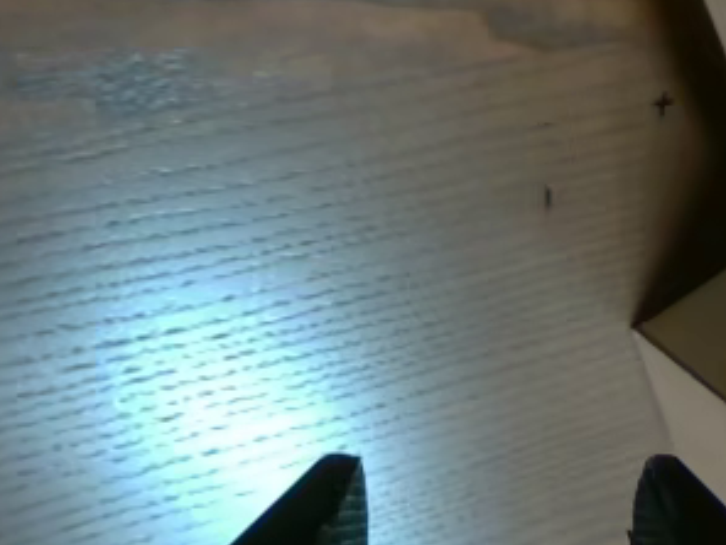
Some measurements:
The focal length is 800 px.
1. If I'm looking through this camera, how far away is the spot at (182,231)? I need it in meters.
0.169 metres or so.
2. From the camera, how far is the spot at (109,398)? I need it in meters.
I'd say 0.179 metres.
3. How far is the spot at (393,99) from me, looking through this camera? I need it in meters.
It's 0.169 metres away.
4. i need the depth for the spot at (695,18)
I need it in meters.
Roughly 0.183 metres.
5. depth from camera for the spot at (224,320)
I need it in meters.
Looks like 0.179 metres.
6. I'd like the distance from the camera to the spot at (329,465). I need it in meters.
0.092 metres.
